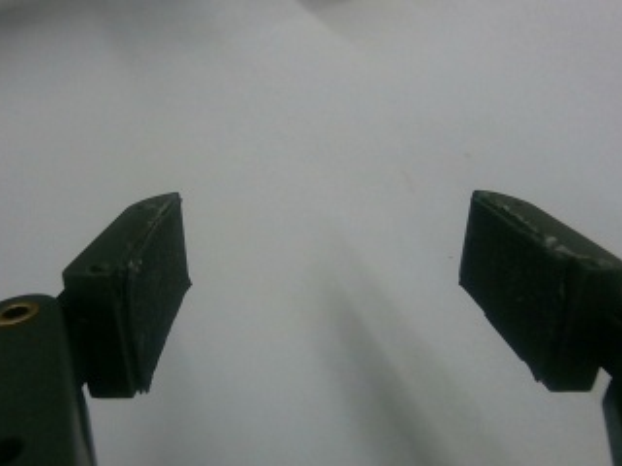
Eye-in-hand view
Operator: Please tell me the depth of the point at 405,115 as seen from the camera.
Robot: 228 millimeters.
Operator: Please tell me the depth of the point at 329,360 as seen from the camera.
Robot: 157 millimeters.
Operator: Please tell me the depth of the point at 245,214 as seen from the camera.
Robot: 201 millimeters.
